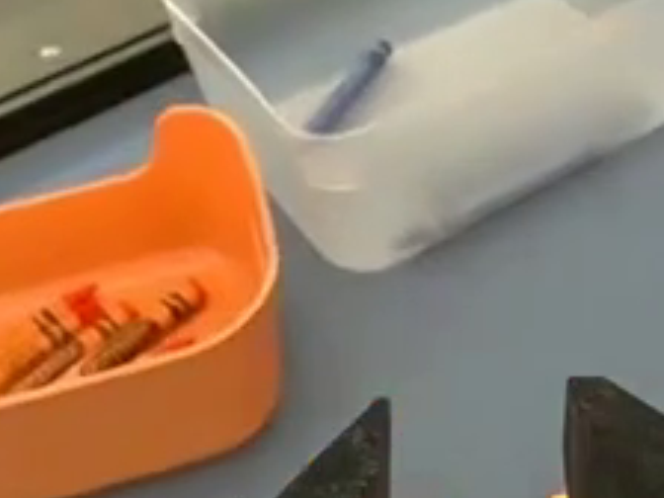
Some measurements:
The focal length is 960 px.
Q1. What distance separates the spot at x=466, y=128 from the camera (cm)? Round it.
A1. About 30 cm from the camera.

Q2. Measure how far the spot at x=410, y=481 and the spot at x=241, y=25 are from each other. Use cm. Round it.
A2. I get 20 cm.

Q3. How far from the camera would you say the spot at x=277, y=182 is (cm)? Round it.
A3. I'd estimate 33 cm.

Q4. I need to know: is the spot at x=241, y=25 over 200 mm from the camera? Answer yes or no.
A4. Yes.

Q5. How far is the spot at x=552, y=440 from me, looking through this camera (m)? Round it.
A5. The camera is 0.27 m from the spot at x=552, y=440.

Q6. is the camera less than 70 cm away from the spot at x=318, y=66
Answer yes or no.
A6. Yes.

